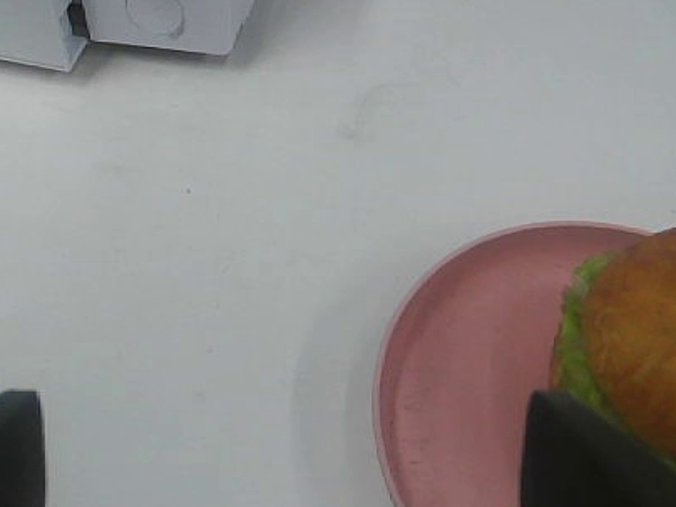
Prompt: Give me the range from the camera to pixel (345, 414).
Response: About 378 mm from the camera.

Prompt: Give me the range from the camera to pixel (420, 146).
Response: About 486 mm from the camera.

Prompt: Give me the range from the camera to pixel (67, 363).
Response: About 388 mm from the camera.

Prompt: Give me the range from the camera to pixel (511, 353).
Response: About 390 mm from the camera.

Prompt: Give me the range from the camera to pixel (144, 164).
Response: About 469 mm from the camera.

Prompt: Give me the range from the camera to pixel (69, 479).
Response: About 354 mm from the camera.

